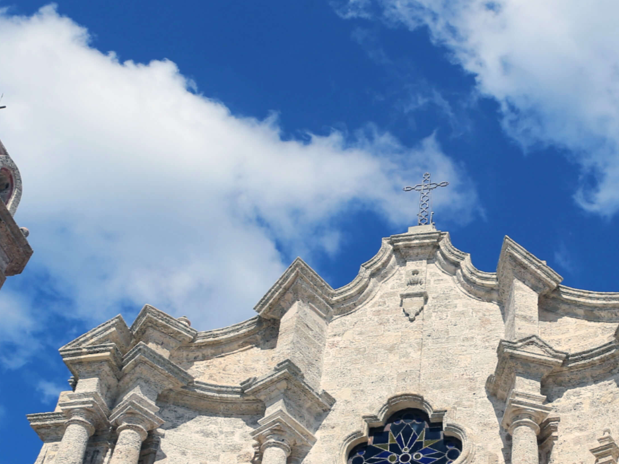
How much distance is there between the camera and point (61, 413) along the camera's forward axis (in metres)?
18.5

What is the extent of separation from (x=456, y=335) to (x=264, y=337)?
10.7ft

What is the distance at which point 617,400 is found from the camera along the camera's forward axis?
55.1 ft

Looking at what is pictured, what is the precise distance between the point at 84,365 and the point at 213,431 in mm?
2136

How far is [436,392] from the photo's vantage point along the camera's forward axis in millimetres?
18297

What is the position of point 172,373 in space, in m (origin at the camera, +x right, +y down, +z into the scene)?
(-2.02, 2.14, 18.57)

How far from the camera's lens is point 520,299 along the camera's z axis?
730 inches

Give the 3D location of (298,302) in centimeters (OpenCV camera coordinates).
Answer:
(-16, 115, 1993)

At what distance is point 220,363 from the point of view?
1994 cm

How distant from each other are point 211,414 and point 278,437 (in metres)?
1.63

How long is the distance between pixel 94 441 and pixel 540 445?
657cm

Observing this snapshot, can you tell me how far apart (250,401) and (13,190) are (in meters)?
8.15

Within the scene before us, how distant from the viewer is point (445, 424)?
1785cm

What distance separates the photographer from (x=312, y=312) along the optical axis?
20.0 m

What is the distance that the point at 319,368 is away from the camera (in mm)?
19471

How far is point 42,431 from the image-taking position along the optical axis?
18.9m

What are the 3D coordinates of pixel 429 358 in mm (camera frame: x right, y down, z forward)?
(1872, 1983, 18808)

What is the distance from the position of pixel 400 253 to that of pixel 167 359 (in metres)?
4.53
